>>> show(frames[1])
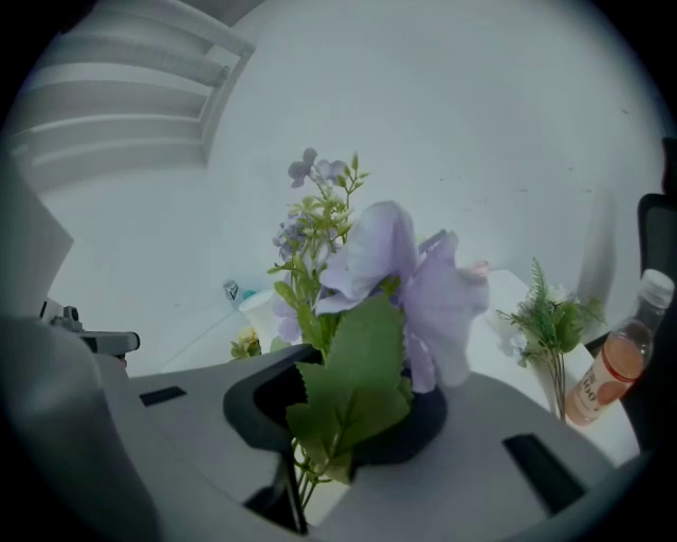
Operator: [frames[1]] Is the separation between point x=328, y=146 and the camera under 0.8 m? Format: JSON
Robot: {"result": true}
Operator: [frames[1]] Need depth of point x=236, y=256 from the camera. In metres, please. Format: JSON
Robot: {"result_m": 0.812}
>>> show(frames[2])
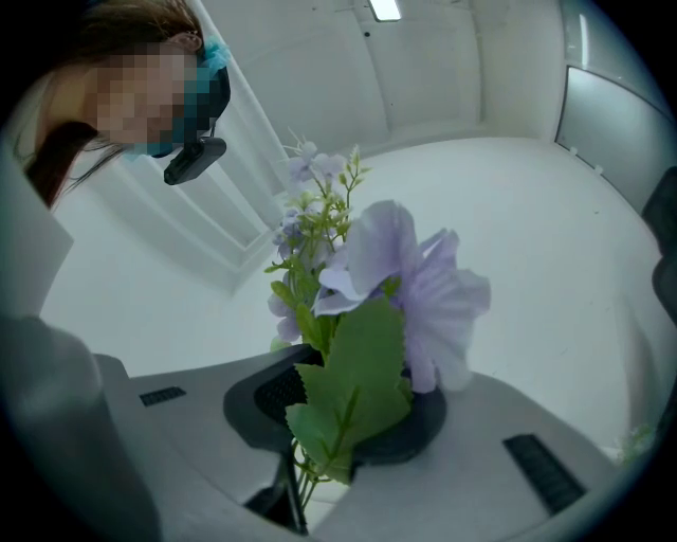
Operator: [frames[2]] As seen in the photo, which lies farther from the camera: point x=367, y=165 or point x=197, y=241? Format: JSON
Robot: {"result": "point x=367, y=165"}
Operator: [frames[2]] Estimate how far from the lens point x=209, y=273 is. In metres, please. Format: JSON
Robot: {"result_m": 0.693}
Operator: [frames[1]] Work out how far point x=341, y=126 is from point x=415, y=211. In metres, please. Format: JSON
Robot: {"result_m": 0.362}
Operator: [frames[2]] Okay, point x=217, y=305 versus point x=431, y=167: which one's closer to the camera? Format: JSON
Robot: {"result": "point x=217, y=305"}
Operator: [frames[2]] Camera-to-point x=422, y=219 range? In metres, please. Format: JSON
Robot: {"result_m": 0.626}
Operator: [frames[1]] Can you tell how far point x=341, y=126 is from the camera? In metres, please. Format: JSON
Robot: {"result_m": 0.414}
